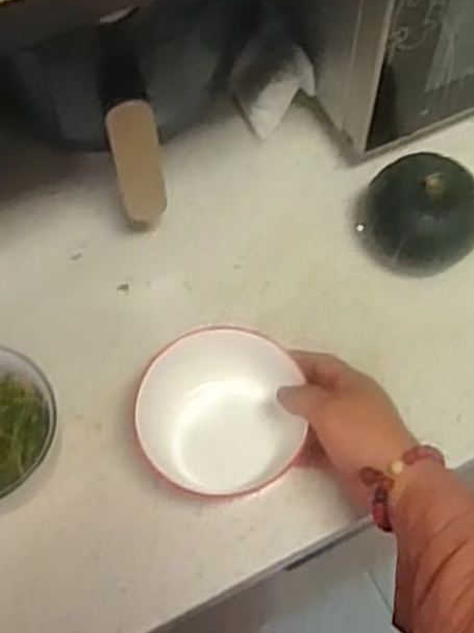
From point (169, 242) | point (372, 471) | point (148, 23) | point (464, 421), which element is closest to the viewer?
point (372, 471)

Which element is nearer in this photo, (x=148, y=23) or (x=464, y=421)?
(x=148, y=23)

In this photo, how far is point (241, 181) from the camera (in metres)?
0.698

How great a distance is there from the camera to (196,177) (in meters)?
0.697

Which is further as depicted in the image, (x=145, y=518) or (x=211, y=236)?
(x=211, y=236)

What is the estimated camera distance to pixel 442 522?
0.441 meters

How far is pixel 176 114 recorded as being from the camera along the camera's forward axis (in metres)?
0.669

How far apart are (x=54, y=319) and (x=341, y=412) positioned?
24.4 centimetres

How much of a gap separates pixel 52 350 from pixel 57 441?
2.73 inches

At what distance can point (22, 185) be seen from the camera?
0.692m

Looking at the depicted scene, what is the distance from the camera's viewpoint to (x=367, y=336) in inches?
24.63

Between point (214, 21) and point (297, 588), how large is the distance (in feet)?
2.982

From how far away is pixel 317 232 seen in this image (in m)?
0.674

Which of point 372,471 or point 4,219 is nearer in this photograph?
point 372,471

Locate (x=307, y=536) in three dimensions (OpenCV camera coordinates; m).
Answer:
(0.049, 0.151, 0.562)

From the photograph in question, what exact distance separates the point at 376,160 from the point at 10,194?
1.010 ft

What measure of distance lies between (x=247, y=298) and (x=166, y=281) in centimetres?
6.6

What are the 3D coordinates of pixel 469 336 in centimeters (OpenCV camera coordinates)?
(18.0, 1.6, 63.1)

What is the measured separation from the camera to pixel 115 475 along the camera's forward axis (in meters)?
0.583

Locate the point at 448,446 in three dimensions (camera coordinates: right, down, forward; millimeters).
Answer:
(154, 94, 594)

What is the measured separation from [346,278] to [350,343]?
0.194ft

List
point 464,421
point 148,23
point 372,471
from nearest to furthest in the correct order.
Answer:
point 372,471, point 148,23, point 464,421

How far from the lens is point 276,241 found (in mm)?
673
